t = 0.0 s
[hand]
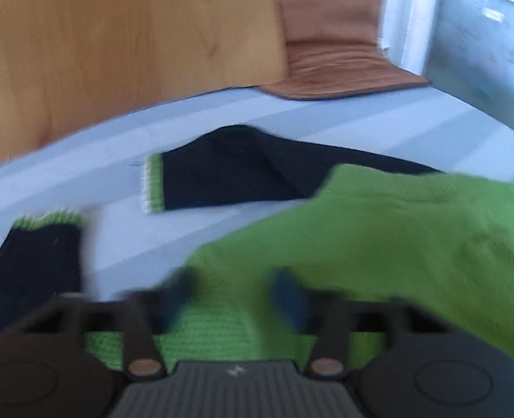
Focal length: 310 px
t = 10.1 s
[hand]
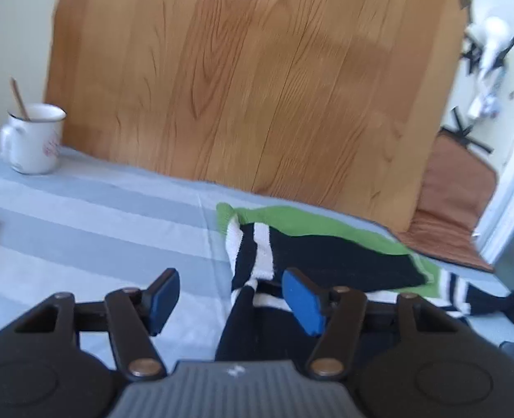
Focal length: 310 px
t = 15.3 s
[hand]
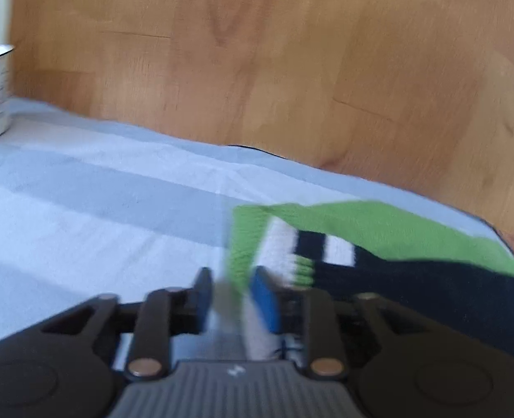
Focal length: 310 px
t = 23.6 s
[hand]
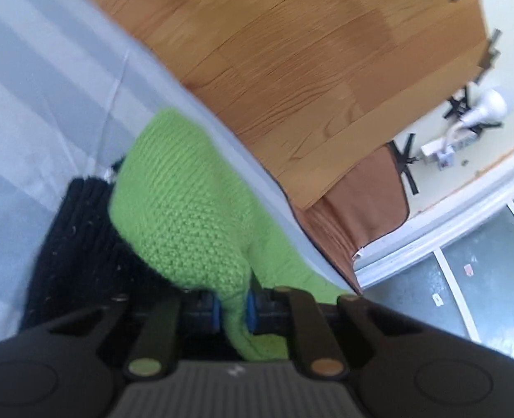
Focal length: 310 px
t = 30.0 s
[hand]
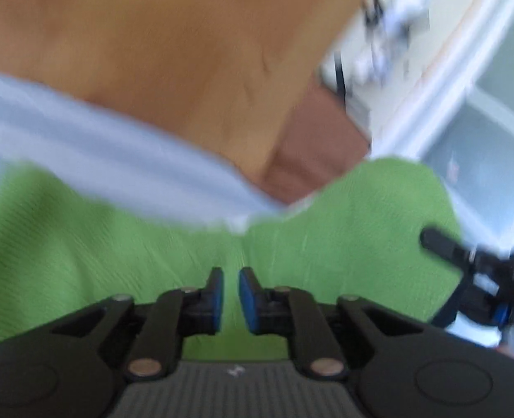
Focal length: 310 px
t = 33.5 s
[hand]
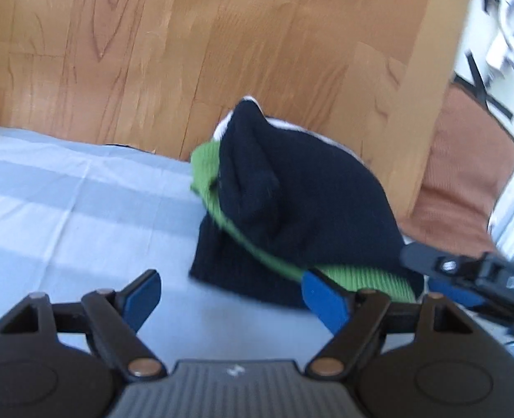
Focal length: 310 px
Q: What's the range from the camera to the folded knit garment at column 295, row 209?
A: approximately 211 millimetres
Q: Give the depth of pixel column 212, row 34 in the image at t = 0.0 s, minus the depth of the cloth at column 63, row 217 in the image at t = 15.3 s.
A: 193 millimetres
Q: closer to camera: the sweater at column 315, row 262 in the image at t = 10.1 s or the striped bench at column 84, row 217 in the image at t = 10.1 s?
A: the striped bench
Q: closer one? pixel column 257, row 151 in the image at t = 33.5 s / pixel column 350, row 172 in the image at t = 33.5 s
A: pixel column 257, row 151 in the image at t = 33.5 s
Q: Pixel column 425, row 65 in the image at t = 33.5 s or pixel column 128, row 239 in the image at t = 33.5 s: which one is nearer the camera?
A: pixel column 128, row 239 in the image at t = 33.5 s
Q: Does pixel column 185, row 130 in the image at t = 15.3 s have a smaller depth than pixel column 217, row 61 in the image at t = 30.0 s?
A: yes
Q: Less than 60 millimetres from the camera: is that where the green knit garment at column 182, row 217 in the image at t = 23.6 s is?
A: no
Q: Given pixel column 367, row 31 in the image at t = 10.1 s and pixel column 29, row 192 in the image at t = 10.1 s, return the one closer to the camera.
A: pixel column 29, row 192 in the image at t = 10.1 s
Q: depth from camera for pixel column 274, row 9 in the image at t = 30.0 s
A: approximately 431 millimetres
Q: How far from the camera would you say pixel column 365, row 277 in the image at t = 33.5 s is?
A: approximately 200 millimetres
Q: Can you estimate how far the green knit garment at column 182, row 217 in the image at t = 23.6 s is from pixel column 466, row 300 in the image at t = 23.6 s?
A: approximately 802 millimetres
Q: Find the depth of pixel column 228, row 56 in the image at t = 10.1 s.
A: approximately 437 millimetres
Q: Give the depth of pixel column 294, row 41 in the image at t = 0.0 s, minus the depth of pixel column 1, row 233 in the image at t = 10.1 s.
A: 209 millimetres
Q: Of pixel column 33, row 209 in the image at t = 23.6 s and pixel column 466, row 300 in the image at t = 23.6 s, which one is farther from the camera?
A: pixel column 466, row 300 in the image at t = 23.6 s
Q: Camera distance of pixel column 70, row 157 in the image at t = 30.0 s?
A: approximately 256 millimetres
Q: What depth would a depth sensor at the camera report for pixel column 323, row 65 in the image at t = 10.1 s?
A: approximately 467 millimetres
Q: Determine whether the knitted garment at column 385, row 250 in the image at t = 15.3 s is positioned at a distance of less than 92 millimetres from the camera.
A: no
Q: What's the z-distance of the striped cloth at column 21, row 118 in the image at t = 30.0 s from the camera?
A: approximately 244 millimetres
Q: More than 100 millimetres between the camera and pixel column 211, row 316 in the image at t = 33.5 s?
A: yes
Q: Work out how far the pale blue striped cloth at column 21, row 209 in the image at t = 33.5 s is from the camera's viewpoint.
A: approximately 188 millimetres
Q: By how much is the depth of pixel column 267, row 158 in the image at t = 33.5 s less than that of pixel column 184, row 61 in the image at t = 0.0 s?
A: 145 millimetres
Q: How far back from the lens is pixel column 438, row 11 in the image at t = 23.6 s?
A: approximately 388 millimetres
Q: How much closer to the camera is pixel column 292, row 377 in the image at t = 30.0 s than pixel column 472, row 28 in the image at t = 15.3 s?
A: 176 millimetres
